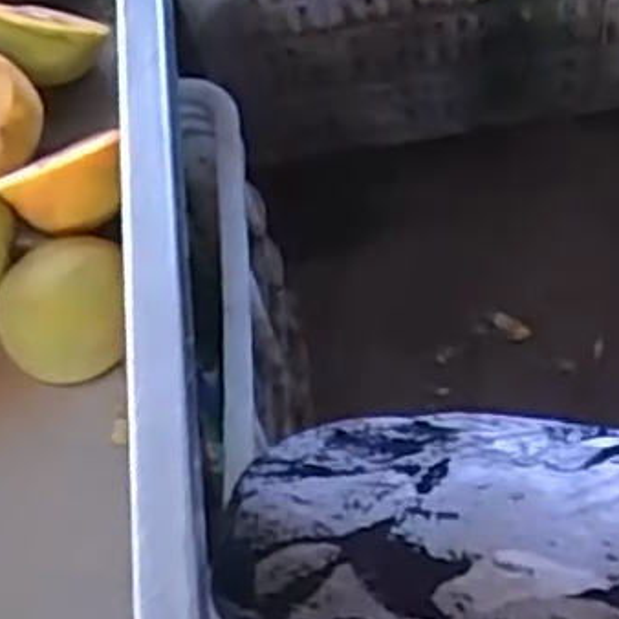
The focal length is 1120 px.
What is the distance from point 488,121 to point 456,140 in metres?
0.032

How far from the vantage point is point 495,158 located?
3.249 feet

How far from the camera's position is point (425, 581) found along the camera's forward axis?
0.454 metres

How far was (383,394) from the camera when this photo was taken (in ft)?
2.849

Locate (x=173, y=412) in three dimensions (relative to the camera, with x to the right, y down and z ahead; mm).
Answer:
(-48, 36, 405)

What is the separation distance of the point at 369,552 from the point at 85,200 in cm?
18.7

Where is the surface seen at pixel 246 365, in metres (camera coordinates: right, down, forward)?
(-0.033, 0.029, 0.603)

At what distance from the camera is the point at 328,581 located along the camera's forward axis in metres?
0.466

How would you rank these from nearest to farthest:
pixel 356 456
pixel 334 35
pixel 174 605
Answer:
1. pixel 174 605
2. pixel 356 456
3. pixel 334 35

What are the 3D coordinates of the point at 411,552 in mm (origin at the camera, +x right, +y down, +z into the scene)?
(41, 97, 459)

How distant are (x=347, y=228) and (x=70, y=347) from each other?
0.517 metres

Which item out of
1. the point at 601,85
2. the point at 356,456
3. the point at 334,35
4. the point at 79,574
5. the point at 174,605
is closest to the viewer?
the point at 174,605

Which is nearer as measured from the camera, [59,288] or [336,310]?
[59,288]

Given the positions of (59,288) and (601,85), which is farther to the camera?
(601,85)

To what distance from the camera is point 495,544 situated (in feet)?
1.470

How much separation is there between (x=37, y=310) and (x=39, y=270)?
0.66 inches

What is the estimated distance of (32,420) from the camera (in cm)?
47.1

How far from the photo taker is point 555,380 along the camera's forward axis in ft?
2.821

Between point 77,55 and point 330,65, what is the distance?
38.9 cm

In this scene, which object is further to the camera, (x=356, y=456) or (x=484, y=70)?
(x=484, y=70)

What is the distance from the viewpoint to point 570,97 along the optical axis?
3.130 ft

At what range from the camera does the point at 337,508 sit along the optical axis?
47.4 centimetres
